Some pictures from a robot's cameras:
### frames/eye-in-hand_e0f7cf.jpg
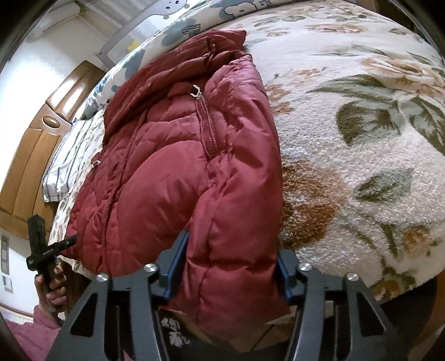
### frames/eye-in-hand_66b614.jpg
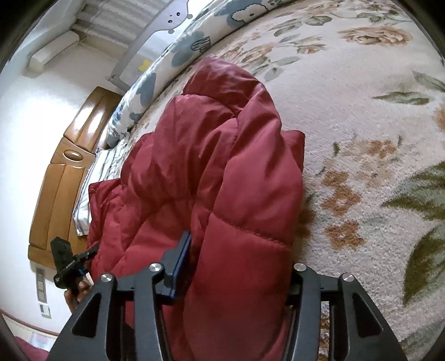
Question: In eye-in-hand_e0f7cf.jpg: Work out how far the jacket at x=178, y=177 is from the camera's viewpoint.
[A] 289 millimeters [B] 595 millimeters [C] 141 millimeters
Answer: C

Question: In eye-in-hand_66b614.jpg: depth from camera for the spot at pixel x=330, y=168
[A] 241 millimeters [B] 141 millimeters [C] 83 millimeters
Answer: B

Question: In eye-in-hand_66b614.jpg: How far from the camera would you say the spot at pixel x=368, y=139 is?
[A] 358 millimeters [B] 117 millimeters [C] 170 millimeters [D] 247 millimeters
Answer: B

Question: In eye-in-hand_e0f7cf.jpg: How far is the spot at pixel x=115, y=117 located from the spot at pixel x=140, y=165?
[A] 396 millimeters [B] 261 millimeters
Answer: B

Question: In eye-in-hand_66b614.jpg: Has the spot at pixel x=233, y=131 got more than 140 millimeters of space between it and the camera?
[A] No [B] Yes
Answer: A

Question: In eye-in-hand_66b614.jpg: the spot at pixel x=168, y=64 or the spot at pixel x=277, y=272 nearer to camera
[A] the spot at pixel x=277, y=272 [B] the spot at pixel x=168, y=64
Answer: A

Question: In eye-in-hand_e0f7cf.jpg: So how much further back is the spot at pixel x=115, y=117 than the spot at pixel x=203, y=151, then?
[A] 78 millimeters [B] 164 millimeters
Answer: B

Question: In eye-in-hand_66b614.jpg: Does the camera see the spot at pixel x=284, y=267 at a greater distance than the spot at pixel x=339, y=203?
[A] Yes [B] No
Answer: B

